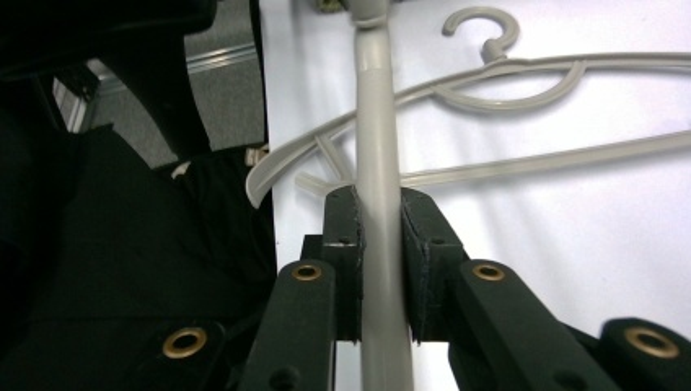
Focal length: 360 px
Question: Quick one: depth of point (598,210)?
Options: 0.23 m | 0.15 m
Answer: 0.23 m

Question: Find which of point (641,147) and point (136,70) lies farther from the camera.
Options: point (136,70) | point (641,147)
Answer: point (136,70)

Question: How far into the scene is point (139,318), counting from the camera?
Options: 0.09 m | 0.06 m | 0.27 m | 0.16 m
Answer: 0.27 m

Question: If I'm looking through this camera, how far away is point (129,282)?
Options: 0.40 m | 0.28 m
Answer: 0.28 m

